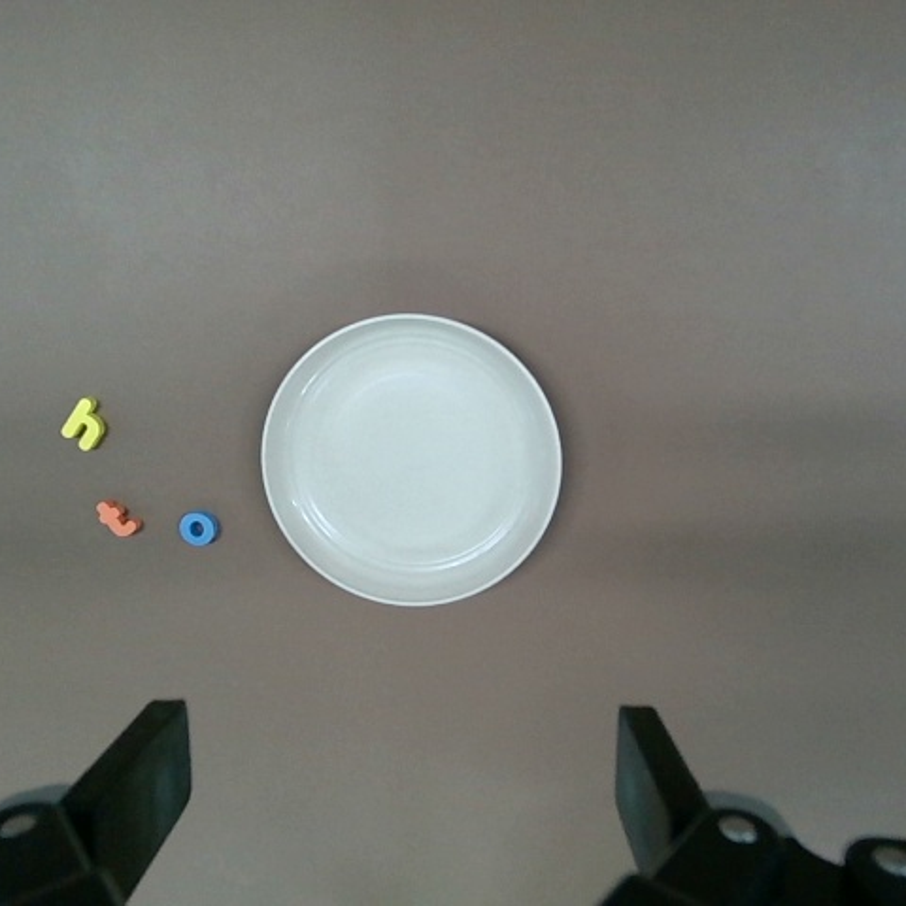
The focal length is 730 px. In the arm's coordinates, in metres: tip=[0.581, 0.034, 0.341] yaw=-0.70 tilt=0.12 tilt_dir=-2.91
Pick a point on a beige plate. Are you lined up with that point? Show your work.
Beige plate: at (414, 461)
Spot straight below the gripper: (471, 438)
Offset right in the image ~ -0.040 m
Offset up in the image ~ -0.016 m
Image right, in the arm's axes = (cos(yaw), sin(yaw)) = (cos(-0.70), sin(-0.70)) = (0.765, -0.644)
Image up, in the arm's axes = (-sin(yaw), cos(yaw)) = (0.644, 0.765)
Move = offset right * image right + offset up * image up = -0.040 * (0.765, -0.644) + (-0.016) * (0.644, 0.765) = (-0.041, 0.014) m
Target = tip + move = (0.581, 0.034) + (-0.041, 0.014) = (0.540, 0.048) m
Length of the move = sqrt((-0.041)**2 + 0.014**2) = 0.043 m
Lined up (within 0.02 m)? 0.043 >= 0.02, so no
